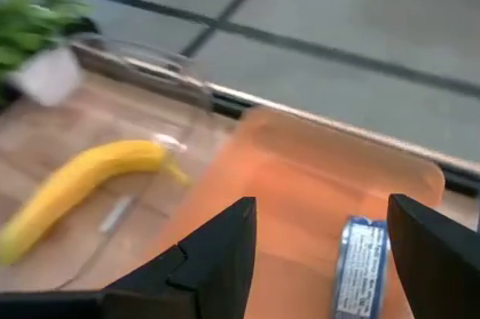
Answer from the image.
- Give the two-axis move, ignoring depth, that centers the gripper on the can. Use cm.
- Right: 3 cm, down: 11 cm.
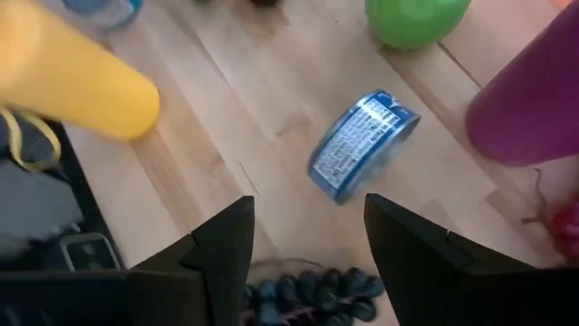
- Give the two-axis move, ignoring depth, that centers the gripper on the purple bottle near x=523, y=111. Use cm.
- Right: 12 cm, up: 2 cm.
